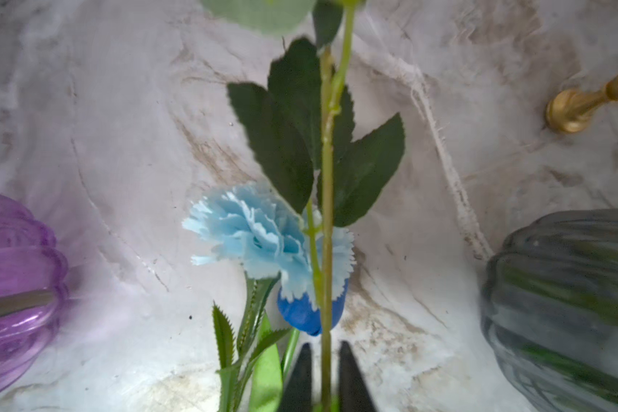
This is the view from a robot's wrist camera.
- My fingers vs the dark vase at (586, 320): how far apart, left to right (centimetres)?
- Roughly 9.5 centimetres right.
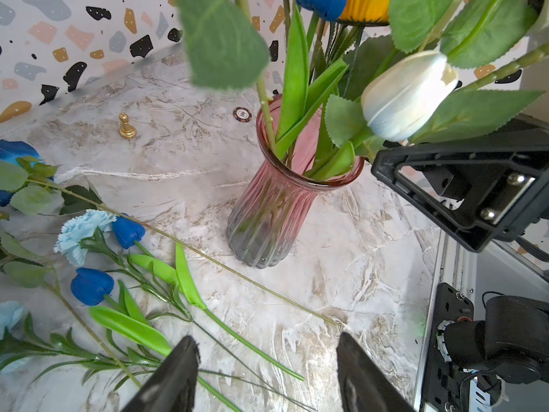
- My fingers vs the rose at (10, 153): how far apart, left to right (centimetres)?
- Roughly 31.3 centimetres left.
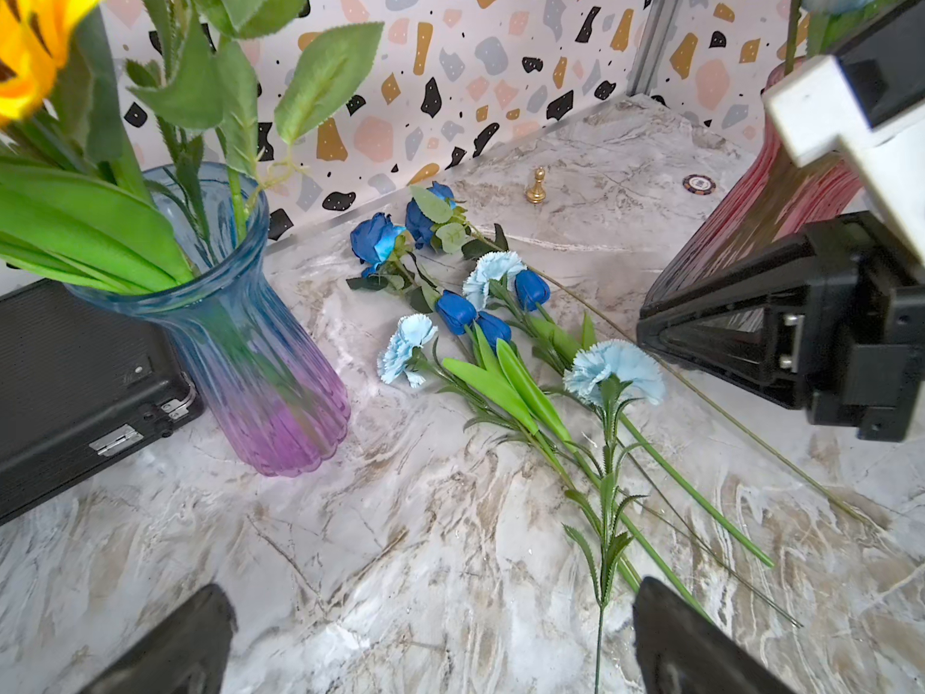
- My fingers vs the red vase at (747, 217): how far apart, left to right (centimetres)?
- Roughly 23.6 centimetres right.
